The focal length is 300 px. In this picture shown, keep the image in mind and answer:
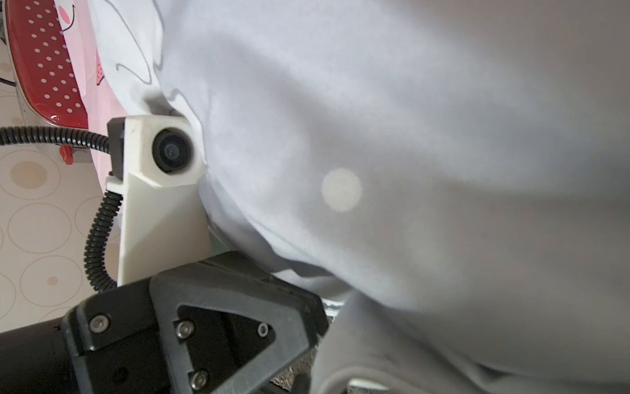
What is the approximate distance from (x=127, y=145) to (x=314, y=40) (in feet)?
0.40

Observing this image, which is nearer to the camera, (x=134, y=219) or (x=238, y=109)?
(x=238, y=109)

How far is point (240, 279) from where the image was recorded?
0.12 metres

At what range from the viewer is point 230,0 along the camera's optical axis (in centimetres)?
8.1

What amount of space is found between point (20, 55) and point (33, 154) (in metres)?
0.28

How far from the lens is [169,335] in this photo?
5.22 inches

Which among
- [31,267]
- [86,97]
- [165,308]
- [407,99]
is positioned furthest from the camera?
[31,267]

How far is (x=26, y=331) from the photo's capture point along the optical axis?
0.16m

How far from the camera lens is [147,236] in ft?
0.52

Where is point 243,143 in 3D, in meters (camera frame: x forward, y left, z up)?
(0.092, 0.022, 0.015)

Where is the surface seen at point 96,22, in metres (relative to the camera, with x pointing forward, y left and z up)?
(0.147, 0.102, 0.076)

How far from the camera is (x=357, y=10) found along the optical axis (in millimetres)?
63

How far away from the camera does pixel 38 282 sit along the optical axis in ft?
2.10

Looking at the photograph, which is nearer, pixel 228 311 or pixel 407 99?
pixel 407 99

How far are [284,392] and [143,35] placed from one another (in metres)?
0.39

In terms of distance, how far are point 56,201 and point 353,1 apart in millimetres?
856

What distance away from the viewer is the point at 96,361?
0.13 metres

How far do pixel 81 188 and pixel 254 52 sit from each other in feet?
2.72

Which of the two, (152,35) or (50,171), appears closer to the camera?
(152,35)

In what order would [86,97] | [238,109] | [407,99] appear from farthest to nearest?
1. [86,97]
2. [238,109]
3. [407,99]

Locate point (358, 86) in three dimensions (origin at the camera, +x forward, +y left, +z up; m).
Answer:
(0.068, -0.010, 0.022)

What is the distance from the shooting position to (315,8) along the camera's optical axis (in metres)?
0.07
